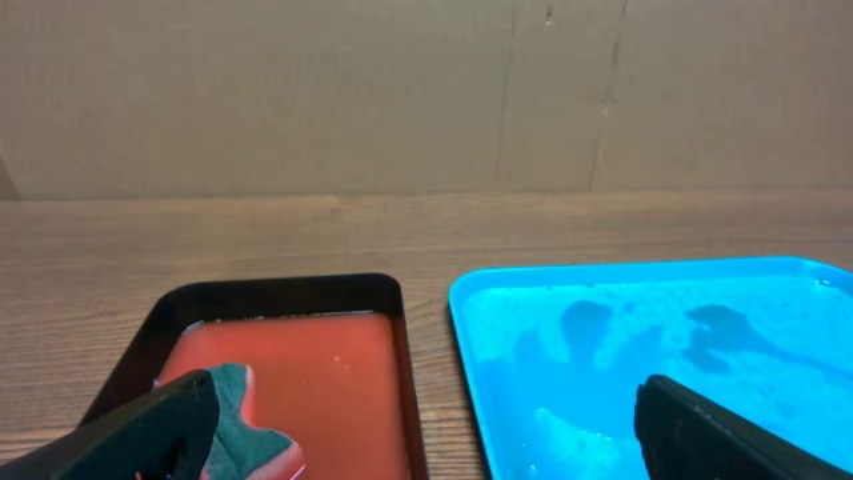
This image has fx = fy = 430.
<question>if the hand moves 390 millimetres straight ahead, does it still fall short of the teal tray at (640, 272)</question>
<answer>no</answer>
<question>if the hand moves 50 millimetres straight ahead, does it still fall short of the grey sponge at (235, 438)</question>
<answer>yes</answer>
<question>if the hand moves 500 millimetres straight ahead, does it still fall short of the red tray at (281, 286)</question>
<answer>no</answer>
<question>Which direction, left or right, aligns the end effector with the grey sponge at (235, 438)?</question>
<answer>That's left.</answer>
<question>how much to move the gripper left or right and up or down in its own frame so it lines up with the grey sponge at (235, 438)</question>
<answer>Move the gripper 106 millimetres to the left and 130 millimetres down.</answer>
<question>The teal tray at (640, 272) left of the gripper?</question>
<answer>no</answer>
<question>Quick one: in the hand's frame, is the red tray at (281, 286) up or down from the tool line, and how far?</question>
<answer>The gripper's vertical error to the red tray at (281, 286), expressed in its own frame, is 115 millimetres down.</answer>
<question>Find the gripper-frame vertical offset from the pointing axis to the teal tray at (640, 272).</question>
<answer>The gripper's vertical error to the teal tray at (640, 272), expressed in its own frame, is 147 millimetres down.</answer>
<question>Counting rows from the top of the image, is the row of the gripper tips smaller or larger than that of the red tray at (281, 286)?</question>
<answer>The row number is larger for the gripper tips.</answer>
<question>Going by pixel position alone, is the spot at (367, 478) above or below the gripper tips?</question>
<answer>In the image, the spot at (367, 478) is below the gripper tips.</answer>
